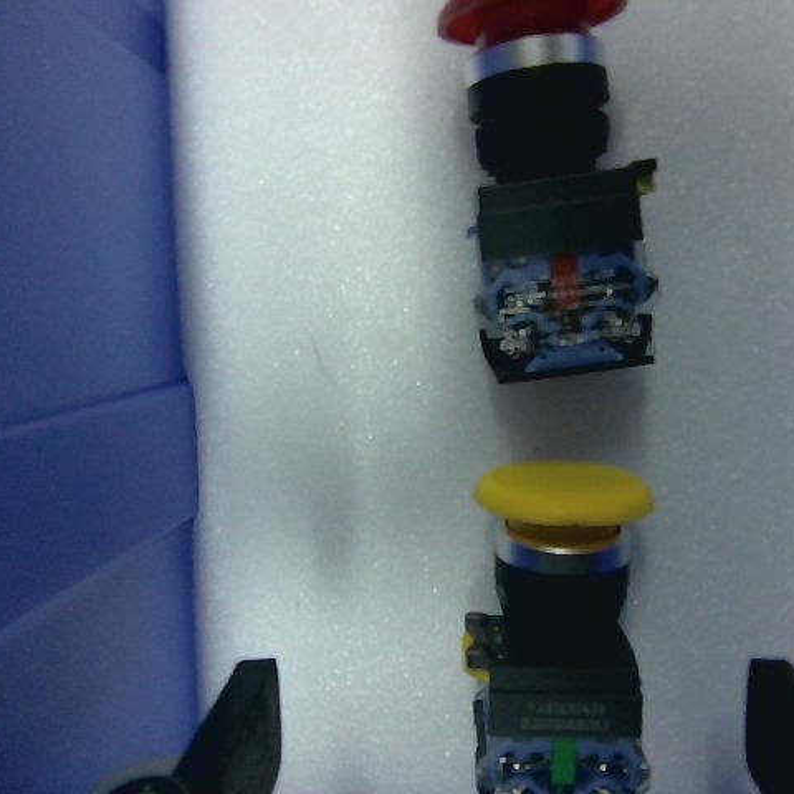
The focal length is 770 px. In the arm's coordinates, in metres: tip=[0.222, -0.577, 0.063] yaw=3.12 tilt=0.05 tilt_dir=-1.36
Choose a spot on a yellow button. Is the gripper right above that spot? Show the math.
Yellow button: pixel (564, 619)
Where the gripper would land: (520, 672)
Offset right in the picture ~ 0.010 m
Offset up in the picture ~ 0.010 m
Picture right, in the arm's axes = (cos(yaw), sin(yaw)) = (cos(3.12), sin(3.12)) = (-1.000, 0.022)
Picture up, in the arm's axes = (-sin(yaw), cos(yaw)) = (-0.022, -1.000)
Move = offset right * picture right + offset up * picture up = 0.010 * (-1.000, 0.022) + 0.010 * (-0.022, -1.000) = (-0.010, -0.010) m
New position = tip + move = (0.222, -0.577) + (-0.010, -0.010) = (0.212, -0.587) m
Distance to move = sqrt((-0.010)**2 + (-0.010)**2) = 0.014 m
Lined up (within 0.02 m)? 0.014 < 0.02, so yes
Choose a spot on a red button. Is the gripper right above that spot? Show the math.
Red button: pixel (558, 234)
Where the gripper would land: (520, 672)
Offset right in the picture ~ 0.009 m
Offset up in the picture ~ 0.090 m
Picture right, in the arm's axes = (cos(yaw), sin(yaw)) = (cos(3.12), sin(3.12)) = (-1.000, 0.022)
Picture up, in the arm's axes = (-sin(yaw), cos(yaw)) = (-0.022, -1.000)
Move = offset right * picture right + offset up * picture up = 0.009 * (-1.000, 0.022) + 0.090 * (-0.022, -1.000) = (-0.011, -0.090) m
New position = tip + move = (0.222, -0.577) + (-0.011, -0.090) = (0.211, -0.667) m
Distance to move = sqrt((-0.011)**2 + (-0.090)**2) = 0.091 m
Lined up (within 0.02 m)? 0.091 >= 0.02, so no
